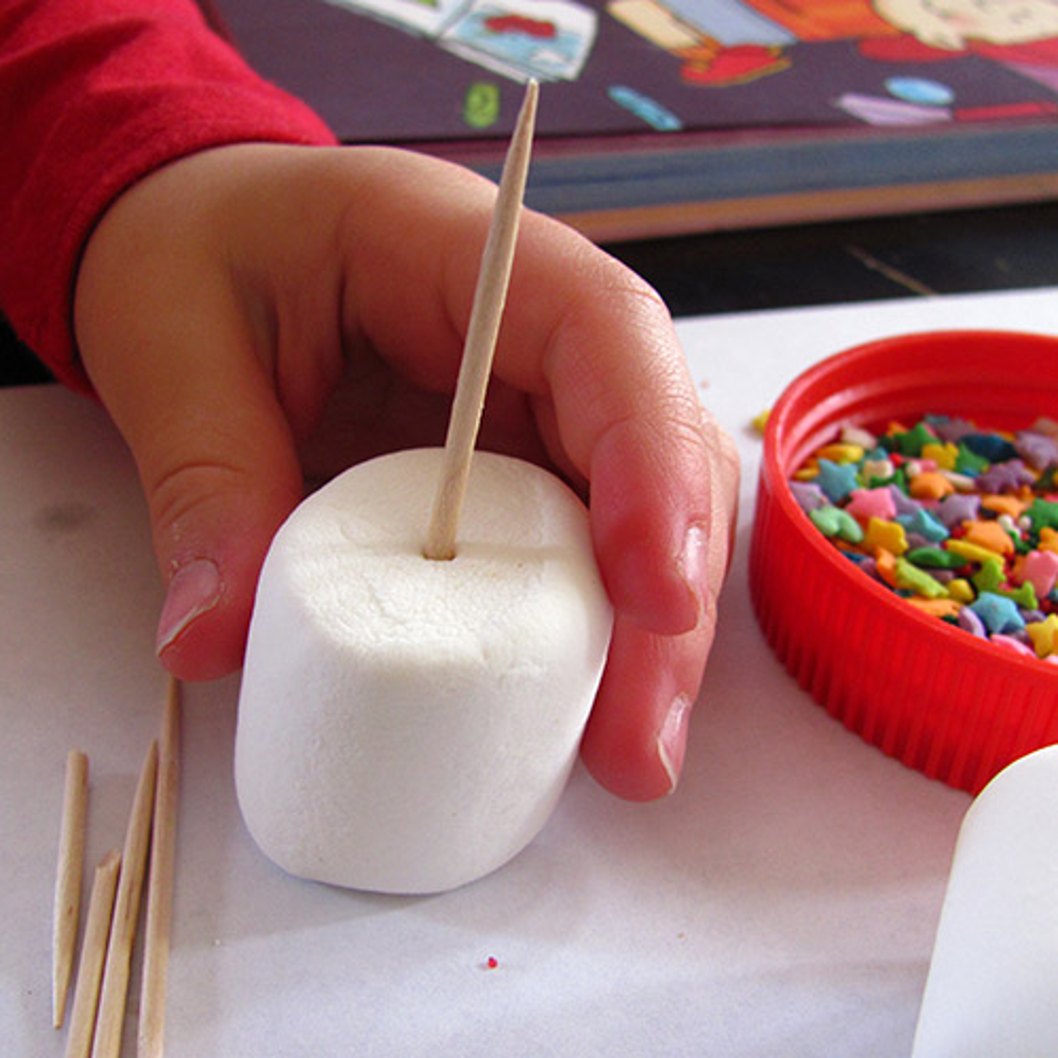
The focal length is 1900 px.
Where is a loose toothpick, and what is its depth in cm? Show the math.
Location: (483, 335)
Endpoints: (441, 559), (534, 81)
Apparent size = sqrt((534 - 441)**2 + (559 - 81)**2) = 487 px
Physical size ~ 4.3 cm
Distance = focal length * physical size / apparent size = 1900 * 4.3 / 487 = 16.8 cm
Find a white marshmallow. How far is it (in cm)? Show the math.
Location: (417, 673)
Endpoints: (333, 881), (506, 458)
Apparent size = sqrt((506 - 333)**2 + (881 - 458)**2) = 457 px
Physical size ~ 4.1 cm
Distance = focal length * physical size / apparent size = 1900 * 4.1 / 457 = 17.0 cm
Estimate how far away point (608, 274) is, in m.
0.20
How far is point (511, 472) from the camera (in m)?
0.19
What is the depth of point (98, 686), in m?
0.20
